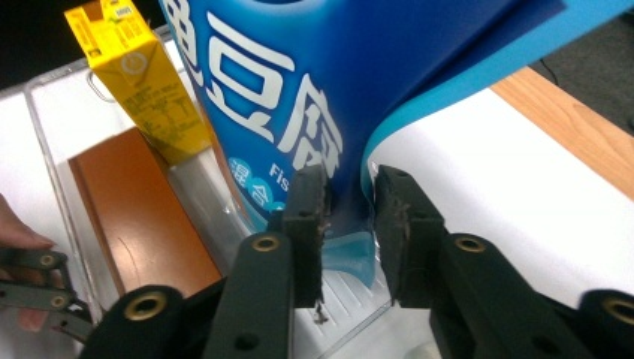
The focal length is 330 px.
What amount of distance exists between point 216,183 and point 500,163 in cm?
23.6

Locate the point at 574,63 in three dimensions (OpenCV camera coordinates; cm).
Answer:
(96.1, -43.3, 119.5)

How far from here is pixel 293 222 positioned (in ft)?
0.247

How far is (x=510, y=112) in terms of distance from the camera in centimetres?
29.6

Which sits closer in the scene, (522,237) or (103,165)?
(103,165)

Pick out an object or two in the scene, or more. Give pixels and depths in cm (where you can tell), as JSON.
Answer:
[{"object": "blue glossy plastic snack pouch", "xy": [299, 112]}, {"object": "yellow carton", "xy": [142, 83], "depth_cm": 20.4}]

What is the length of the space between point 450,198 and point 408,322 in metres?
0.101

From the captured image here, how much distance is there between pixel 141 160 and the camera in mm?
209

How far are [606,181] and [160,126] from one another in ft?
1.135

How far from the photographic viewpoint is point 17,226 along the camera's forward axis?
0.173 metres

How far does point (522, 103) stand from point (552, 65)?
3.786ft

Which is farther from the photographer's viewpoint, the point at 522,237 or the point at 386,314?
the point at 522,237

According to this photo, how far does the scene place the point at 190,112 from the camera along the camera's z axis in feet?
0.792

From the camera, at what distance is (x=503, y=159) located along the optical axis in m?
0.271

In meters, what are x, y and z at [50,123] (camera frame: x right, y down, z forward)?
(-0.254, -0.054, 0.308)

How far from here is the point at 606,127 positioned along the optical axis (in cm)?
30.4

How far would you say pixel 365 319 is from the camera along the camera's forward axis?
21.2 cm

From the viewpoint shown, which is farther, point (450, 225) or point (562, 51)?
point (562, 51)
